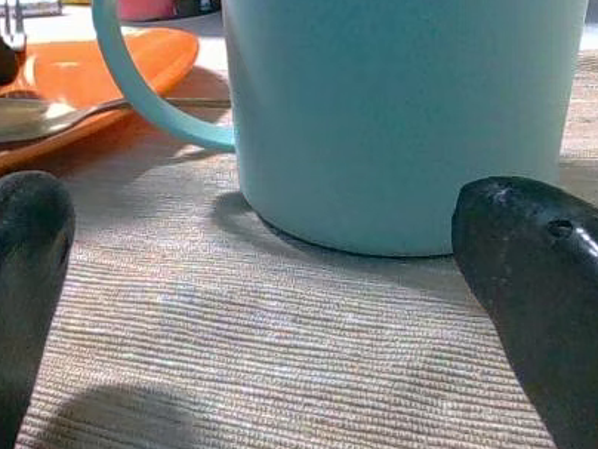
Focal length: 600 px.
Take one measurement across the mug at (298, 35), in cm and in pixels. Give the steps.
Physical span ≈ 10.6 cm
Edge pixels: (98, 35), (580, 35)
Apparent span = 580 - 98 = 482 px
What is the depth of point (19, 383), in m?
0.080
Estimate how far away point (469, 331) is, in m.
0.103
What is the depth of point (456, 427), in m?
0.085
